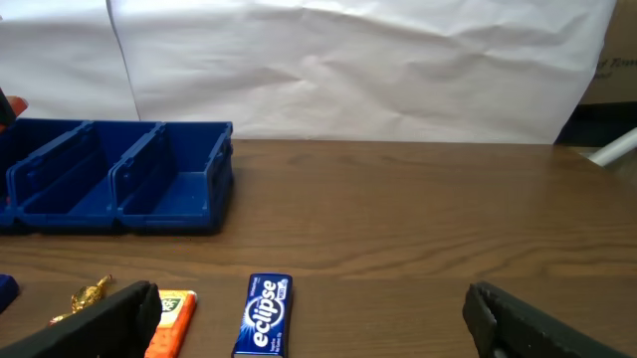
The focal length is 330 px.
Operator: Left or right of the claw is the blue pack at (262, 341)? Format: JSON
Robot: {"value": "left"}
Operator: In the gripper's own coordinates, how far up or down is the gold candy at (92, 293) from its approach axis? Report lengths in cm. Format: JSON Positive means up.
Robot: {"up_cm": -14.9}
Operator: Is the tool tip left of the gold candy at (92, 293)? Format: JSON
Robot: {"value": false}
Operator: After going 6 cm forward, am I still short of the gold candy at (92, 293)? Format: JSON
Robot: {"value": true}
